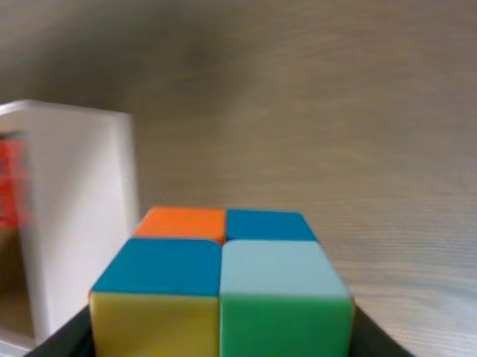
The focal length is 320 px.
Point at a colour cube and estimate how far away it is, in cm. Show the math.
Location: (220, 286)
Edges: (96, 282), (341, 282)
Apparent span = 341 - 96 = 245 px
Physical span ~ 5.2 cm
Distance = focal length * physical span / apparent span = 320 * 5.2 / 245 = 6.8 cm
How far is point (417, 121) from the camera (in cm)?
19.9
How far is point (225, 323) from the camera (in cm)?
6.4
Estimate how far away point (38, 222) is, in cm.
23.0
